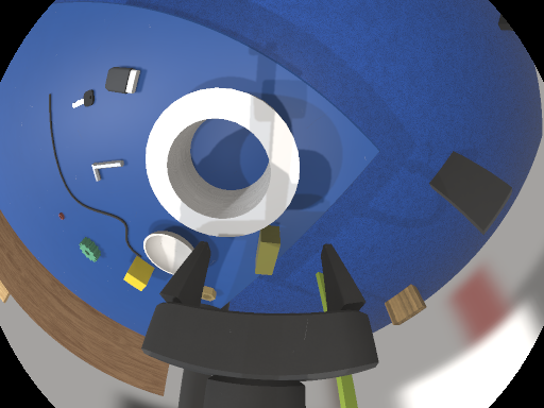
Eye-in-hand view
Relative to the camera, the block at [267, 250] sits at a depth of 18.9 cm.
From the look of it, the plug at [122, 80] is 10.5 cm from the camera.
Between the cube at [139, 273] and the hex key at [105, 165], the object deeper in the scene is the cube.
Between the hex key at [105, 165] and the cube at [139, 273], the distance is 17.2 cm.
